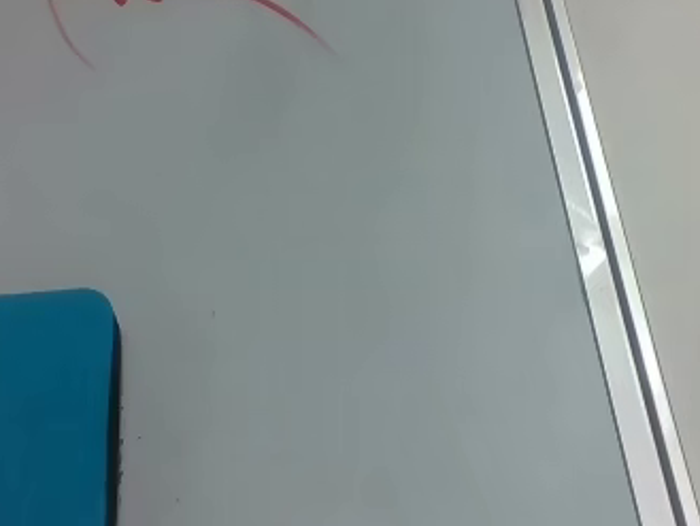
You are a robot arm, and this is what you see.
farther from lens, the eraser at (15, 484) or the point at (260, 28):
The point at (260, 28)
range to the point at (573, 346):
42.8 cm
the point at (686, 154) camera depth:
47.7 cm
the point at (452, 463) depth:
40.4 cm
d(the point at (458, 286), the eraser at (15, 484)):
15.8 cm
